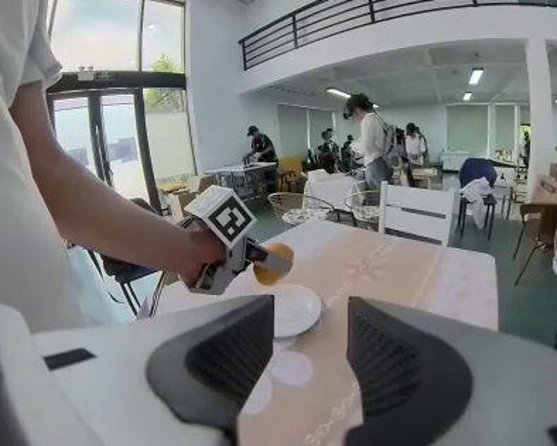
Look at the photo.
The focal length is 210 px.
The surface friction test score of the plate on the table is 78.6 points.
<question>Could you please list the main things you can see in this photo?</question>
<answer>There is a table with a patterned tablecloth, a plate, a round orange item, a hand-held gripper, chairs, and several people in a large room.</answer>
<question>How far off is point (198, 112) from whoever took this picture (feet)? Round it. Reply in plain English.</question>
<answer>Around 13 ft.</answer>
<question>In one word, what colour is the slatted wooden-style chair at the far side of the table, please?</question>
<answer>White</answer>
<question>i need the depth for point (451, 31)
Report lengths in feet. Round it. Reply in plain English.</question>
<answer>It's 5 ft away.</answer>
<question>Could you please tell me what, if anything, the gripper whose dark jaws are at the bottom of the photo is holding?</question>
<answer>Its jaws are open and do not appear to be holding anything.</answer>
<question>Compare point (258, 75) with the food at (267, 277): which one is closer to the camera? Reply in plain English.</question>
<answer>It looks like the food at (267, 277) is nearer.</answer>
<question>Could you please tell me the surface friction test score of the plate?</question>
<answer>78.6 points</answer>
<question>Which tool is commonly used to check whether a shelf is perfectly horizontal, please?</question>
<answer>A spirit level</answer>
